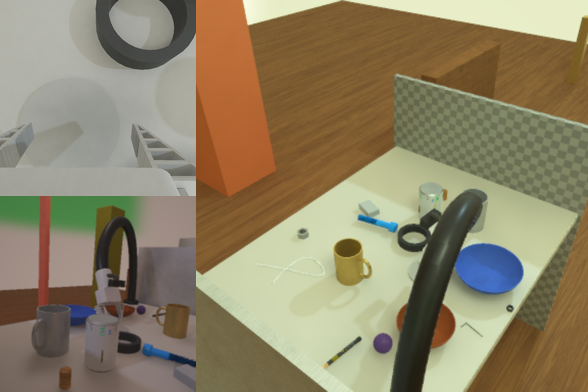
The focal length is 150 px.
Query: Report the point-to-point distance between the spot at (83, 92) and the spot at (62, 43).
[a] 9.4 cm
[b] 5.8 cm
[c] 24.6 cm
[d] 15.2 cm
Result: b
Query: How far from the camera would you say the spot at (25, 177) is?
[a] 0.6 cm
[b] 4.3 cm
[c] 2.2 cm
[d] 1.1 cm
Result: b
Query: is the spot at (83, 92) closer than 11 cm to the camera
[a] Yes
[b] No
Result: b
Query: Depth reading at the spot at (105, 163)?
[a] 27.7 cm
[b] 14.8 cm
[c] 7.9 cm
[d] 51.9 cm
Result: b
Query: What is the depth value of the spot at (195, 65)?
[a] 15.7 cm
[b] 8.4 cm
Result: a
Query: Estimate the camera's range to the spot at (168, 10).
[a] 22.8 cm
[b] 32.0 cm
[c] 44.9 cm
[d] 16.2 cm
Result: d
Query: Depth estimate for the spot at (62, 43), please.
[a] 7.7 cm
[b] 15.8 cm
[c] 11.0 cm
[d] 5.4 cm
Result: b
